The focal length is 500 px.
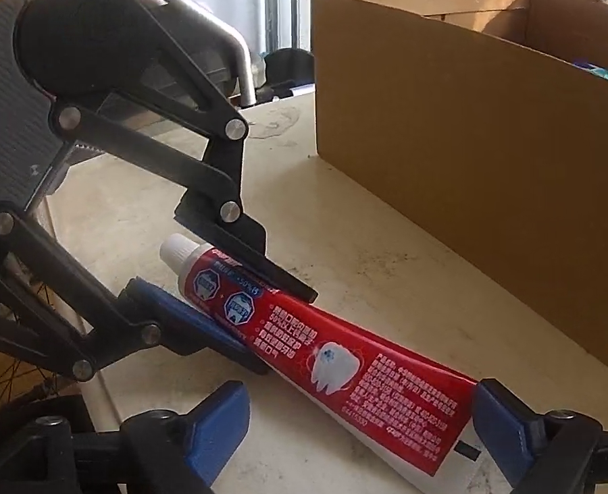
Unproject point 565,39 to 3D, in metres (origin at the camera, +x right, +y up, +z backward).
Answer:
(0.220, 0.184, -0.363)

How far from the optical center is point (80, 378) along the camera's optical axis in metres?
0.193

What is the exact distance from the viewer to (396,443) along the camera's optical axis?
0.151 metres

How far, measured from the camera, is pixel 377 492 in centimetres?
16.1

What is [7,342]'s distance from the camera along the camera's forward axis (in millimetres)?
176

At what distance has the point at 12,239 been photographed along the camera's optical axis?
16.4cm

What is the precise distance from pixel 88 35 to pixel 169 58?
0.032 metres

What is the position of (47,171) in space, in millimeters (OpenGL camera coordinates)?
(-95, 28, -166)

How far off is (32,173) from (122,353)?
0.273 feet

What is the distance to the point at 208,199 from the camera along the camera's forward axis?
204 mm

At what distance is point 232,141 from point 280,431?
0.392ft

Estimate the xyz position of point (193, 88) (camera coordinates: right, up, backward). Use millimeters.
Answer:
(-44, 62, -185)

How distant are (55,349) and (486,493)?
0.178 meters

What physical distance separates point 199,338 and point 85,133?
0.309ft

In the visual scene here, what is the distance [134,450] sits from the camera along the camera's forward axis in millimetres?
79

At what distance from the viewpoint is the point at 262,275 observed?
0.209m

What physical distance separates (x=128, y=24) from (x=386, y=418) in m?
0.161

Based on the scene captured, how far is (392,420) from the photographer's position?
6.03 inches
